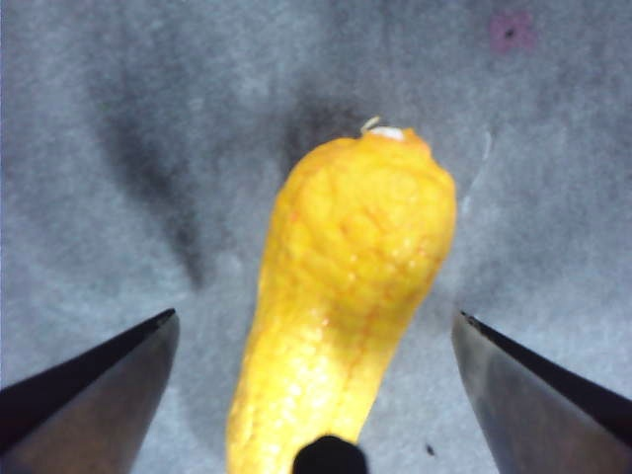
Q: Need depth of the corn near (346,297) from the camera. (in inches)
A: 3.8 in
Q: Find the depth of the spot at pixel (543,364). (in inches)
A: 3.9 in
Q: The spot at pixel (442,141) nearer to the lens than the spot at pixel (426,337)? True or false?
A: true
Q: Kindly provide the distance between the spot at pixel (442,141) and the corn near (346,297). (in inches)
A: 2.1 in
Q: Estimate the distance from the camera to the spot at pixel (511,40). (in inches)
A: 4.4 in
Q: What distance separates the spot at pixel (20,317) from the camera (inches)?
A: 6.1 in
